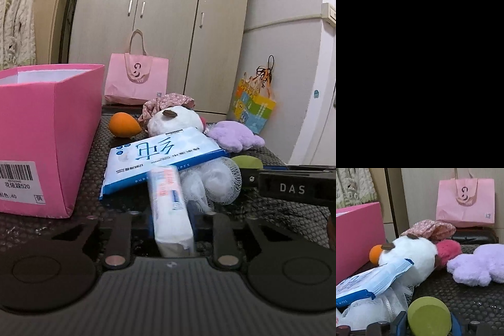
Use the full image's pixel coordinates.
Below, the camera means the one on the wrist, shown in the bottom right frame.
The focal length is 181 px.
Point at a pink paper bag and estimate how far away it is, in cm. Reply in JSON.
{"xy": [466, 202], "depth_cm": 87.5}
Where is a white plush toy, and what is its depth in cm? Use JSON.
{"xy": [411, 255], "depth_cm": 22.0}
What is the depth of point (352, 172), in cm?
100.8
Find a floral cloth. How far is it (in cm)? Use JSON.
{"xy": [433, 228], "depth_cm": 27.0}
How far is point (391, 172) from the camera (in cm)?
116.1
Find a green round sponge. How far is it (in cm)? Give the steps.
Pixel: (429, 320)
Opposite edges: (409, 326), (450, 312)
Span in the image = sqrt((450 - 409)^2 + (326 - 312)^2) = 43 px
Actual span ≈ 3.3 cm
Depth = focal length * actual span / span in the image = 181 * 3.3 / 43 = 13.9 cm
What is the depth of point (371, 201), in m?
1.159
